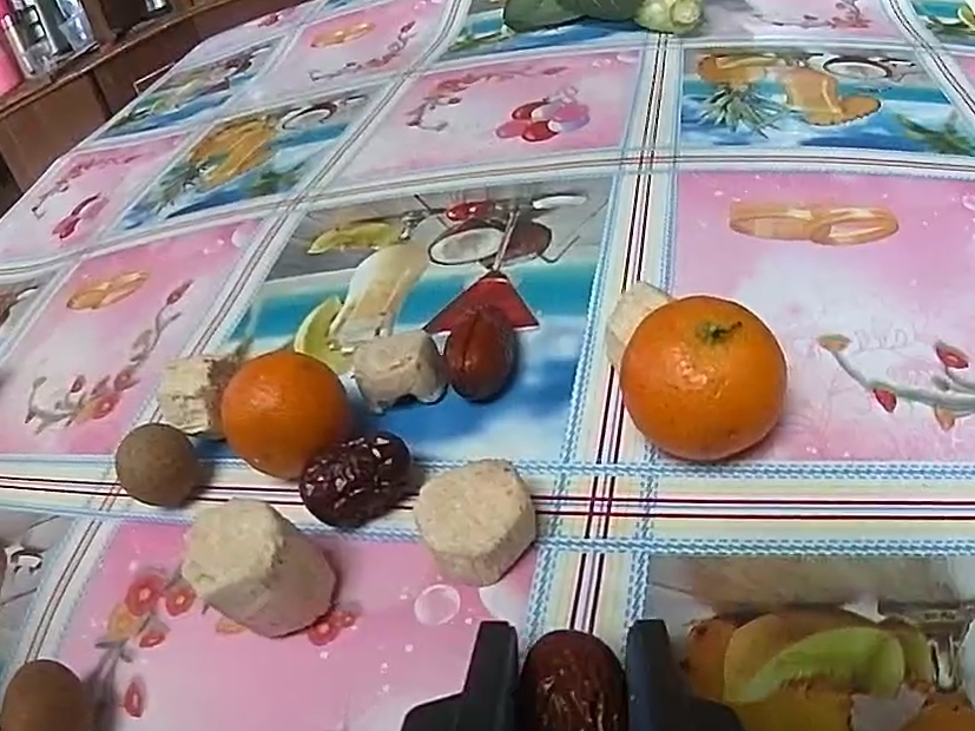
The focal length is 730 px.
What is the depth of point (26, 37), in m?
1.149
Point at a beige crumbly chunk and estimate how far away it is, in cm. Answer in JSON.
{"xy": [472, 512], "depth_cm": 14.3}
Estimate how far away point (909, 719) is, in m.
0.113
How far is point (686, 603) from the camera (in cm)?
13.7
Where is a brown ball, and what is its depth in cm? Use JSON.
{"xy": [46, 719], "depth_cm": 11.9}
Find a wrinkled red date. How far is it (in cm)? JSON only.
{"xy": [571, 704], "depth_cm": 11.3}
